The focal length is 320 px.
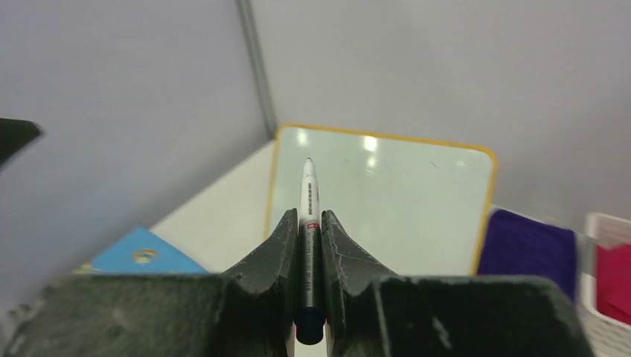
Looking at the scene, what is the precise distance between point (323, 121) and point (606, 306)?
0.67 metres

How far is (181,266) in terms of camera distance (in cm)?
64.5

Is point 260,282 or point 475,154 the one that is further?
point 475,154

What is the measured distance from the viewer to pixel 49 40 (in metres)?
0.54

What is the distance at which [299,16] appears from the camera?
2.404 ft

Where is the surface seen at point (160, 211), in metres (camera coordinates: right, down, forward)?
(-0.391, 0.081, 0.816)

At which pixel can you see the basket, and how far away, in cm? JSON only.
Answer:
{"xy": [597, 222], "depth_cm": 53.6}

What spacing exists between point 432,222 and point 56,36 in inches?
27.08

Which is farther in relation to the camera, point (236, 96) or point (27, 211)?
point (236, 96)

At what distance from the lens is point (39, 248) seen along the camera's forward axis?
62.6 cm

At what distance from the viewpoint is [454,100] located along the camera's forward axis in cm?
63.1

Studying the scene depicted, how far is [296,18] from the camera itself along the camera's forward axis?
2.428 ft

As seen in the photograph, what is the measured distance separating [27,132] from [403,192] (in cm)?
42.9

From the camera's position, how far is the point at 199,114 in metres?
0.82

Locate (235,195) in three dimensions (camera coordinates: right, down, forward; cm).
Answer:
(-20.0, 4.0, 82.1)

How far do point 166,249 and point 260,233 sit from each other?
203 millimetres

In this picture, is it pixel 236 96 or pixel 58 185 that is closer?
pixel 58 185

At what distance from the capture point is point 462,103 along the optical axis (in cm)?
62.3
